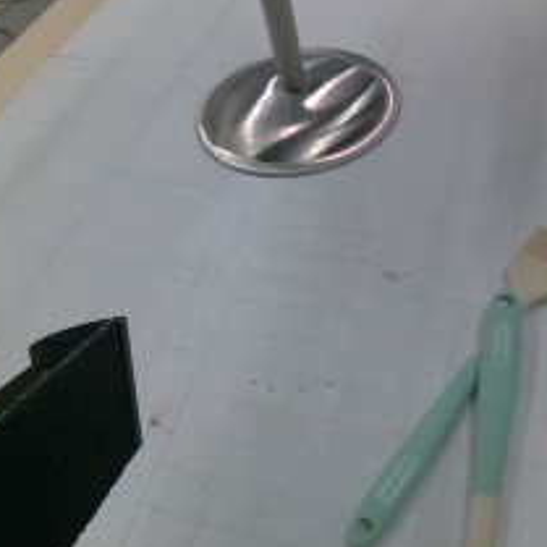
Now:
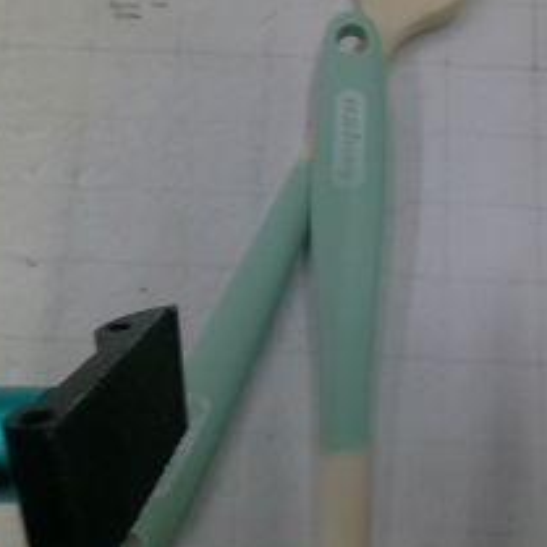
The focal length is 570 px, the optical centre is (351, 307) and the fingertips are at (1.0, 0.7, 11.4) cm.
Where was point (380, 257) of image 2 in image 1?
[512, 405]
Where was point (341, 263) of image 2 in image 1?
[492, 404]
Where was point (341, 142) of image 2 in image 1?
[497, 346]
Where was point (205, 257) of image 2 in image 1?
[418, 393]
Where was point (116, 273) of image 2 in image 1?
[372, 394]
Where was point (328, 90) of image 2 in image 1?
[491, 322]
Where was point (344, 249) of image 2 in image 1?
[494, 397]
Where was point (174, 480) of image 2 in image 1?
[393, 497]
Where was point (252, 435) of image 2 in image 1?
[433, 487]
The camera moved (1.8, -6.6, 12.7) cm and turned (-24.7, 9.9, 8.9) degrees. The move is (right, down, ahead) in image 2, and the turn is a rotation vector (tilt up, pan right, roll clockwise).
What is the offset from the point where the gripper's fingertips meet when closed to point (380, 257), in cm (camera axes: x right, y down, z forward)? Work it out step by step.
Same point in image 1: (512, 405)
Lens distortion: small
With the camera's turn undone = (512, 405) rotated by (24.7, -9.9, -8.9) degrees = (405, 137)
Parallax in y = 137 − 257 = -120 px
Pixels from centre = 137 − 307 = -170 px
Depth = (focal length × move down − pixels from centre × move ahead) / parallax = (570 × (-6.6) − (-170) × 12.7) / (-120) = (-3762 − (-2159)) / (-120) = -1603 / (-120) = 13.4 cm
Right of the camera = (x − centre x) × depth / focal length = (380 − 351) × 13.4 / 570 = 0.7 cm
Down from the camera = (y − centre y) × depth / focal length = (257 − 307) × 13.4 / 570 = -1.2 cm
From the fingertips = (right, down, depth) − fingertips = (0.7, -1.2, 13.4) − (1.0, 0.7, 11.4) = (-0.3, -1.9, 2.0) cm
Between the fingers? no
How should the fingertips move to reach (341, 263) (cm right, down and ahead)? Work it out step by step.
Same point in image 1: (492, 404)
Lens distortion: small
With the camera's turn undone = (492, 404) rotated by (24.7, -9.9, -8.9) degrees = (386, 139)
Parallax in y = 139 − 263 = -124 px
Pixels from centre = 139 − 307 = -168 px
Depth = (focal length × move down − pixels from centre × move ahead) / parallax = (570 × (-6.6) − (-168) × 12.7) / (-124) = (-3762 − (-2133.6)) / (-124) = -1628.4 / (-124) = 13.1 cm
Right of the camera = (x − centre x) × depth / focal length = (341 − 351) × 13.1 / 570 = -0.2 cm
Down from the camera = (y − centre y) × depth / focal length = (263 − 307) × 13.1 / 570 = -1.0 cm
From the fingertips = (right, down, depth) − fingertips = (-0.2, -1.0, 13.1) − (1.0, 0.7, 11.4) = (-1.2, -1.7, 1.7) cm
Between the fingers? no
